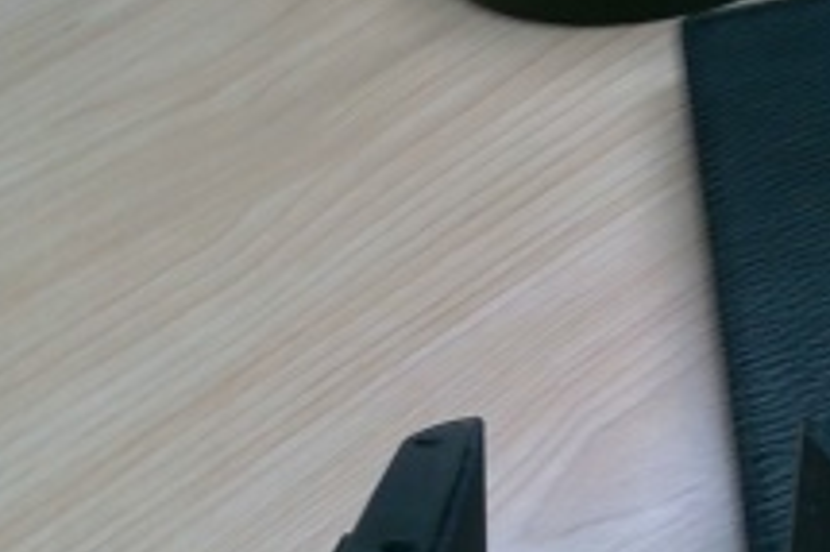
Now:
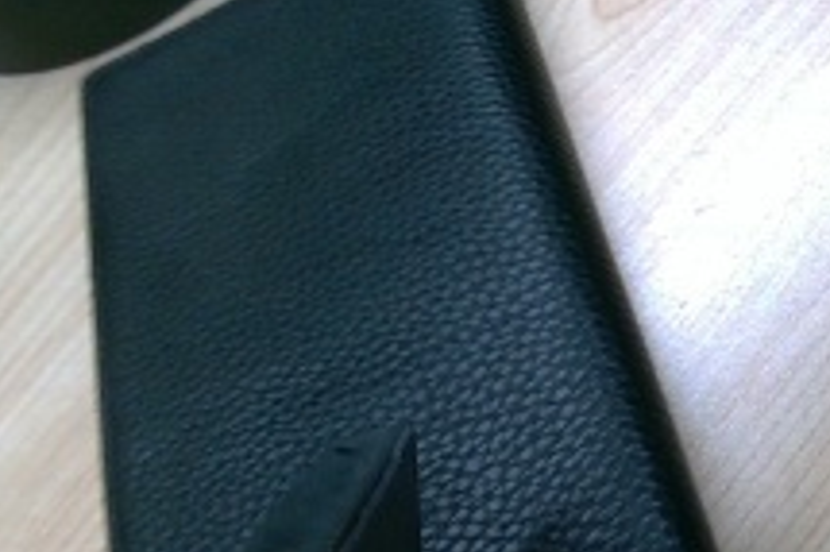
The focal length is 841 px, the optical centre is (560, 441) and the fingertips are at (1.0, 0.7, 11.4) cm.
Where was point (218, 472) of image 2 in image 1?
out of view
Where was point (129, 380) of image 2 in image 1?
[748, 245]
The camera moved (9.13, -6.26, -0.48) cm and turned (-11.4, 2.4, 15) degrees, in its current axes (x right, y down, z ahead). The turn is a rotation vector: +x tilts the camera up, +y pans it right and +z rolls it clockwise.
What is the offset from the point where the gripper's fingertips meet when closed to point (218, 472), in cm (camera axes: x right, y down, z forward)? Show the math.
Same point in image 1: out of view, so can't triangulate
Depth: about 14.1 cm
Right of the camera = (x - centre x) * depth / focal length = (218 - 560) * 14.1 / 841 = -5.7 cm
Down from the camera = (y - centre y) * depth / focal length = (472 - 441) * 14.1 / 841 = 0.5 cm
Offset = (right, down, depth) - fingertips = (-5.7, 0.5, 14.1) - (1.0, 0.7, 11.4) = (-6.7, -0.2, 2.7) cm
Between the fingers? no
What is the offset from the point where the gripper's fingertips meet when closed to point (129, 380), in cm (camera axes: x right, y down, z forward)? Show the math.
Same point in image 1: (748, 245)
Lens distortion: small
With the camera's turn undone = (748, 245) rotated by (11.4, -2.4, -15) degrees = (641, 20)
Parallax in x = 641 - 129 = 512 px
Pixels from centre = 641 - 560 = 81 px
Depth = (focal length * move right - pixels from centre * move ahead) / parallax = (841 * 9.13 - 81 * (-0.48)) / 512 = (7678.33 - (-38.88)) / 512 = 7717.21 / 512 = 15.1 cm
Right of the camera = (x - centre x) * depth / focal length = (129 - 560) * 15.1 / 841 = -7.7 cm
Down from the camera = (y - centre y) * depth / focal length = (380 - 441) * 15.1 / 841 = -1.1 cm
Offset = (right, down, depth) - fingertips = (-7.7, -1.1, 15.1) - (1.0, 0.7, 11.4) = (-8.7, -1.8, 3.7) cm
Between the fingers? no
